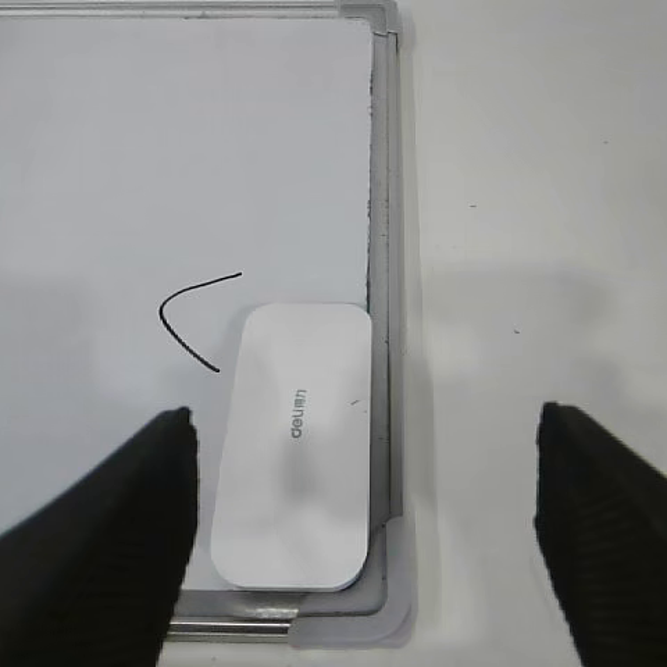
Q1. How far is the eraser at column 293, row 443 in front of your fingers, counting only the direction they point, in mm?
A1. 131

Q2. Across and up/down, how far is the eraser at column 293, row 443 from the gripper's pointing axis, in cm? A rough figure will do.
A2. 3 to the left, 9 down

